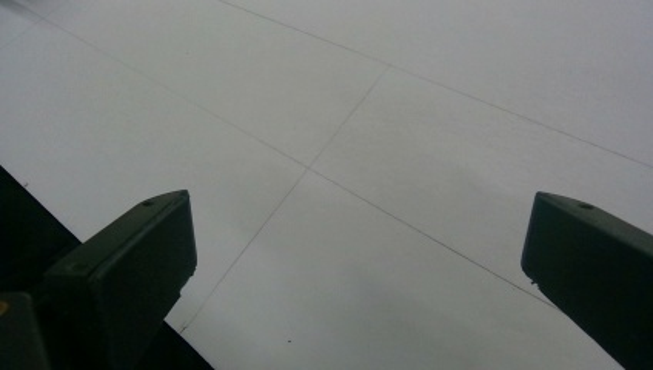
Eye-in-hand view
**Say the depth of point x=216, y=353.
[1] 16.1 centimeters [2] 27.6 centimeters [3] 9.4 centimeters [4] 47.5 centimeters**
[1] 16.1 centimeters

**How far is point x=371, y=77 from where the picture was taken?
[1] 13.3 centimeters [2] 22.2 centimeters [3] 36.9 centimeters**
[2] 22.2 centimeters

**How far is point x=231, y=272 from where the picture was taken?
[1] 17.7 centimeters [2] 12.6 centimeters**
[1] 17.7 centimeters

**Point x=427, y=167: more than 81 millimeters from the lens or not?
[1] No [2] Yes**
[2] Yes

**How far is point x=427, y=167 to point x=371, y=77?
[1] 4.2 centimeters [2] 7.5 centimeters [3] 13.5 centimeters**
[2] 7.5 centimeters

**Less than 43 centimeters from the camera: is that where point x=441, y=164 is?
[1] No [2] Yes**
[2] Yes

